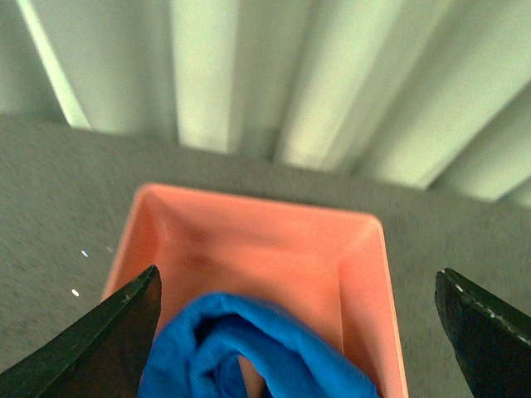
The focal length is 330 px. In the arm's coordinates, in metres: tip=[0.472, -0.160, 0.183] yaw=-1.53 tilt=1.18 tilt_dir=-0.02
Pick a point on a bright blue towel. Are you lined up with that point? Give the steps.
Bright blue towel: at (249, 347)
Going straight down, the gripper lands at: (231, 388)
Error right in the picture ≈ 0.010 m
Error up in the picture ≈ 0.025 m
Picture right, in the arm's axes = (cos(yaw), sin(yaw)) = (cos(-1.53), sin(-1.53)) = (0.041, -0.999)
Picture up, in the arm's axes = (-sin(yaw), cos(yaw)) = (0.999, 0.041)
Move = error right × picture right + error up × picture up = 0.010 × (0.041, -0.999) + 0.025 × (0.999, 0.041) = (0.025, -0.009) m
Goal = tip + move = (0.472, -0.160) + (0.025, -0.009) = (0.497, -0.169) m
Distance to move = √(0.025² + (-0.009)²) = 0.027 m
Lined up (within 0.02 m)? 0.027 ≥ 0.02, so no
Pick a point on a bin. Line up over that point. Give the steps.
Bin: at (274, 240)
Going straight down, the gripper lands at: (231, 388)
Error right in the picture ≈ 0.042 m
Error up in the picture ≈ 0.161 m
Picture right, in the arm's axes = (cos(yaw), sin(yaw)) = (cos(-1.53), sin(-1.53)) = (0.041, -0.999)
Picture up, in the arm's axes = (-sin(yaw), cos(yaw)) = (0.999, 0.041)
Move = error right × picture right + error up × picture up = 0.042 × (0.041, -0.999) + 0.161 × (0.999, 0.041) = (0.163, -0.035) m
Goal = tip + move = (0.472, -0.160) + (0.163, -0.035) = (0.635, -0.195) m
Distance to move = √(0.163² + (-0.035)²) = 0.167 m
Already lined up (within 0.02 m)? 0.167 ≥ 0.02, so no
